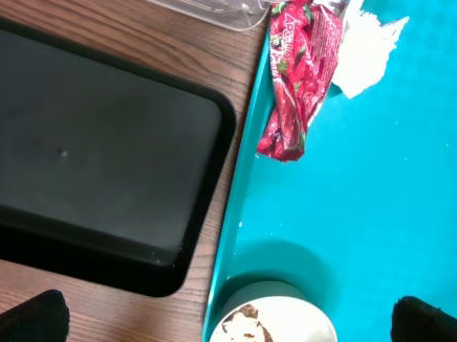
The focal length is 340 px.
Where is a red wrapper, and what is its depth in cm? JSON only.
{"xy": [294, 95], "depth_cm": 27.0}
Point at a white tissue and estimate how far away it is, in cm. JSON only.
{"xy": [362, 52], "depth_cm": 25.8}
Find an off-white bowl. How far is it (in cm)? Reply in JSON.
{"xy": [273, 337], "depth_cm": 34.7}
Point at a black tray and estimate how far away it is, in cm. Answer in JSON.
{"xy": [53, 157], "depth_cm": 29.7}
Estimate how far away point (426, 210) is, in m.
0.336
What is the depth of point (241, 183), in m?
0.315
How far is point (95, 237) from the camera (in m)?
0.323
